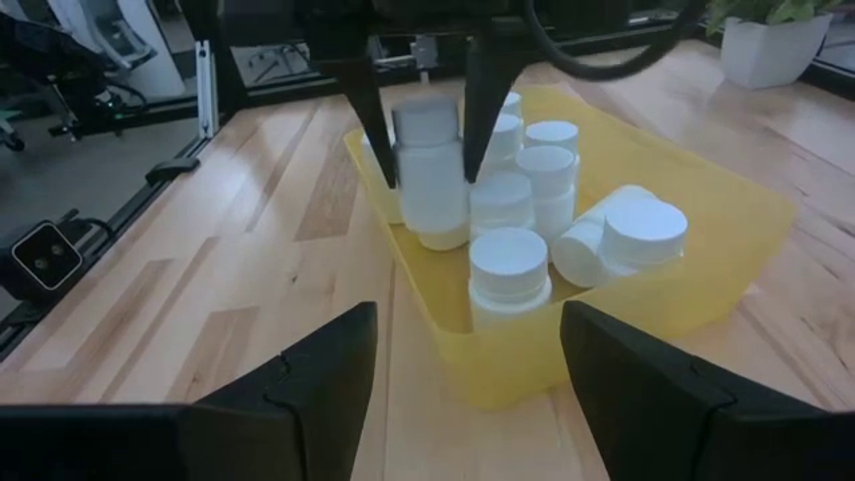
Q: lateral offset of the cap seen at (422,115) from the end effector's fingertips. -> Left: 15 mm
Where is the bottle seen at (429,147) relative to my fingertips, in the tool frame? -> Left: 11 mm, up: 22 mm, forward: 137 mm
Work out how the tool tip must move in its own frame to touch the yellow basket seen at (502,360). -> Right: 21 mm, down: 59 mm, forward: 64 mm
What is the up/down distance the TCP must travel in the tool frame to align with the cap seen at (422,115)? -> Up: 39 mm
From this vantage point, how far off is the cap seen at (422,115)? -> About 224 mm
